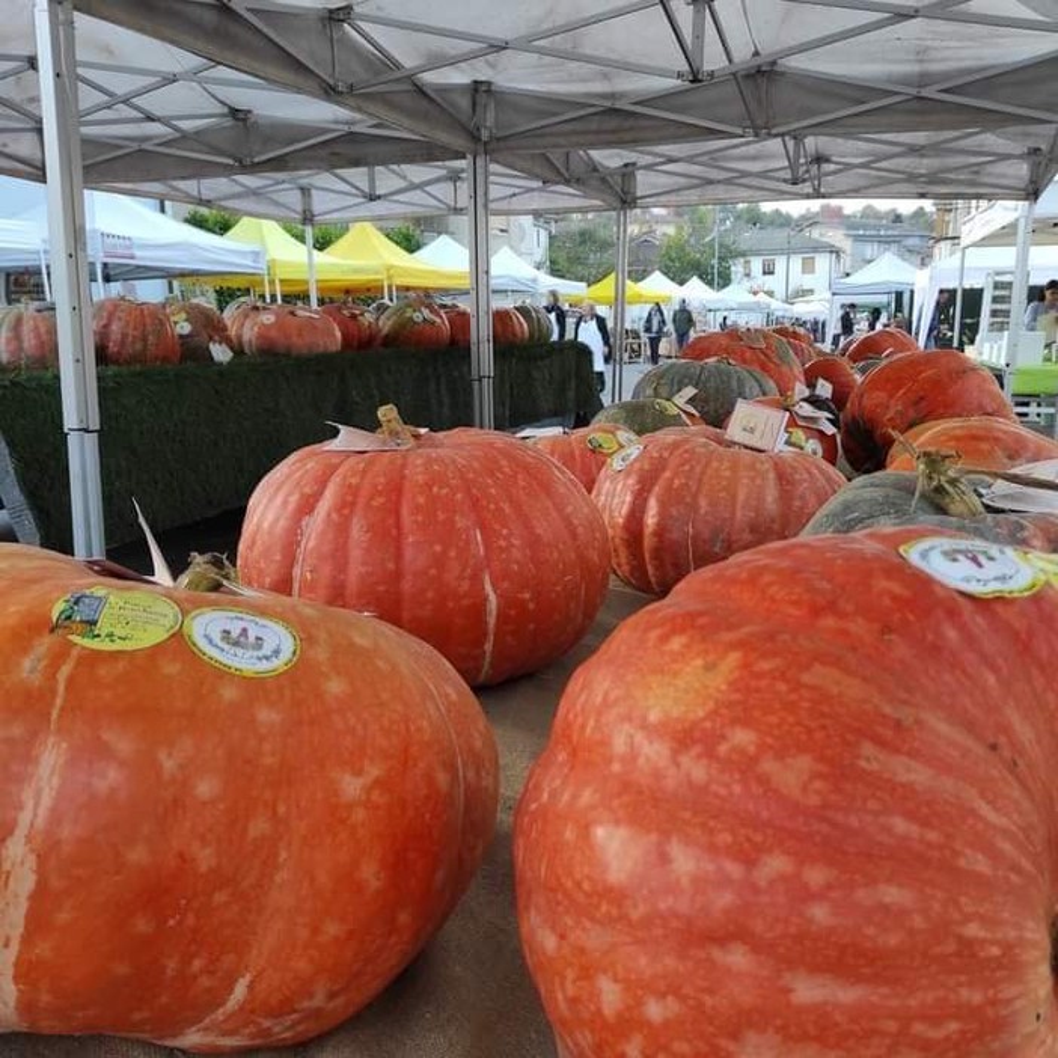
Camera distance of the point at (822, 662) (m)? 2.43
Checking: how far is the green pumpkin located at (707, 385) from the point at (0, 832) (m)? 2.83
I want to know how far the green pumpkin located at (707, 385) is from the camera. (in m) 4.68
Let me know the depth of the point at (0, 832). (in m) 2.43
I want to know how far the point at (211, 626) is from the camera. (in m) 2.52
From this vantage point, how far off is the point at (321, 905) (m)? 2.50
